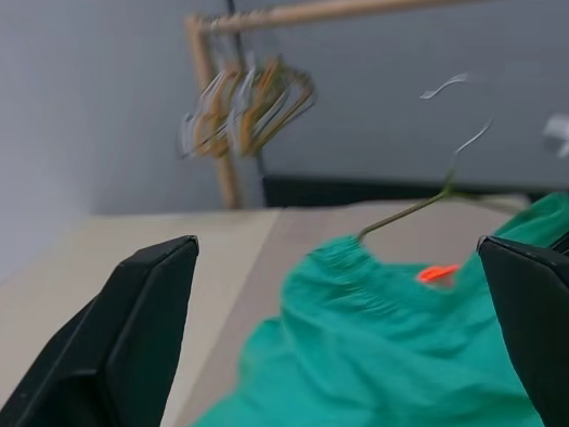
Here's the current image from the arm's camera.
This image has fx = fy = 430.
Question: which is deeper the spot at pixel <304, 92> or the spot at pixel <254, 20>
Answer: The spot at pixel <304, 92>

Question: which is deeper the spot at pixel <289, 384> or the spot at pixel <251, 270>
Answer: The spot at pixel <251, 270>

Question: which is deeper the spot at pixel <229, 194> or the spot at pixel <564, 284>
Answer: The spot at pixel <229, 194>

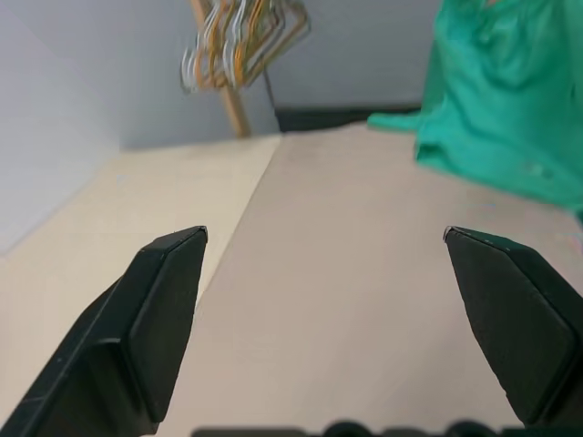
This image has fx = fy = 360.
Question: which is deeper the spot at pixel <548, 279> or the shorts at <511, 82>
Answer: The shorts at <511, 82>

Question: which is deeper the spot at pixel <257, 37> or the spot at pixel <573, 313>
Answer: The spot at pixel <257, 37>

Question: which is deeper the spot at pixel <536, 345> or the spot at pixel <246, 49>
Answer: The spot at pixel <246, 49>

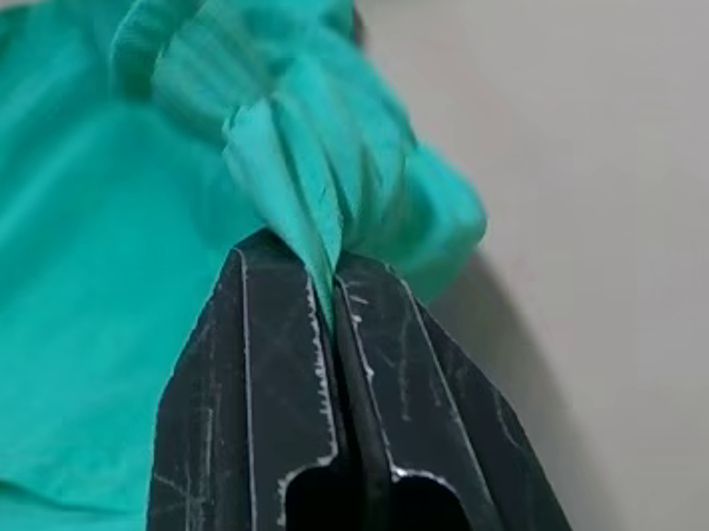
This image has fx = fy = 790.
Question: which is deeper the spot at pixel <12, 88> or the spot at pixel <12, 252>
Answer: The spot at pixel <12, 88>

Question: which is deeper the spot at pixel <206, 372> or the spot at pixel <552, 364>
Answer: The spot at pixel <552, 364>

